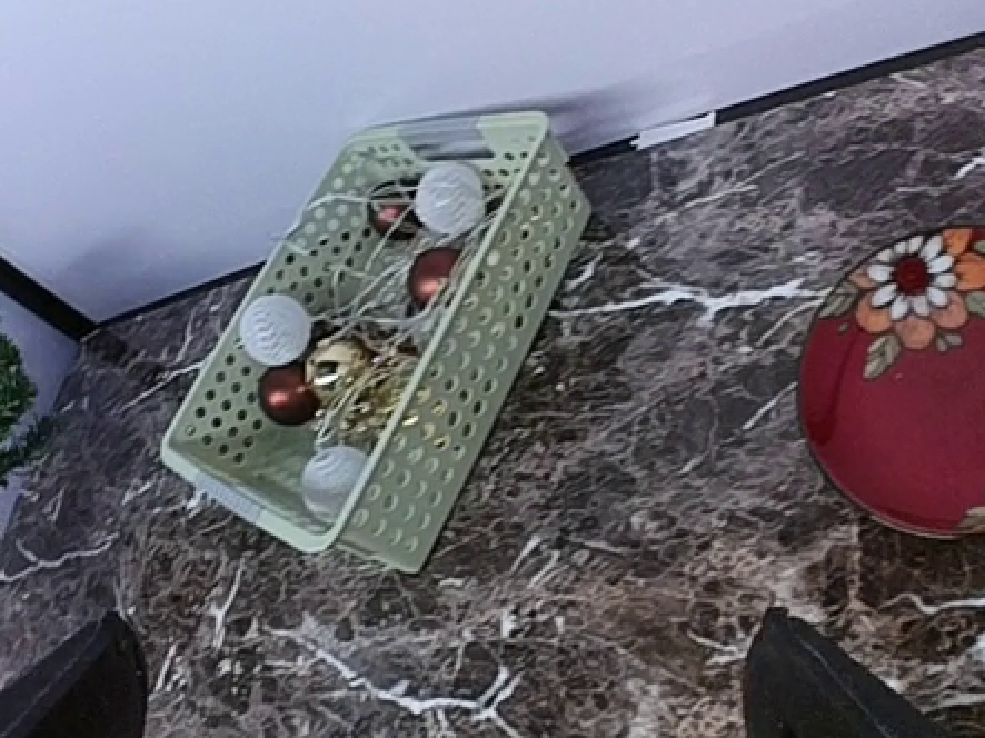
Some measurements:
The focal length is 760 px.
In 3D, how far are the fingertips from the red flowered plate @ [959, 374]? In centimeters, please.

I estimate 31.2 centimetres.

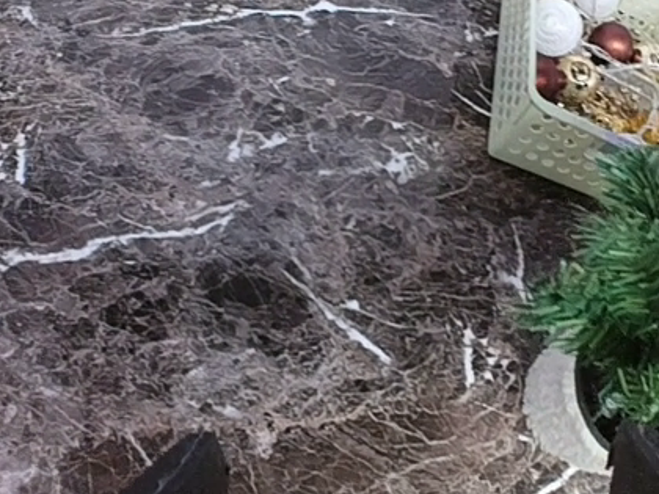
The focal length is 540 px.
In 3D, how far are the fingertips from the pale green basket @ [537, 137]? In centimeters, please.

I estimate 31.5 centimetres.

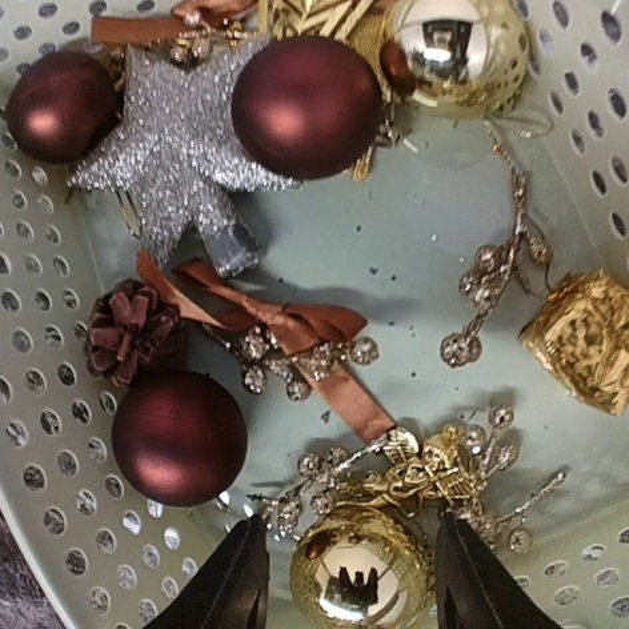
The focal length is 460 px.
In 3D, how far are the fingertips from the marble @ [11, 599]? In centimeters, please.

I estimate 30.3 centimetres.

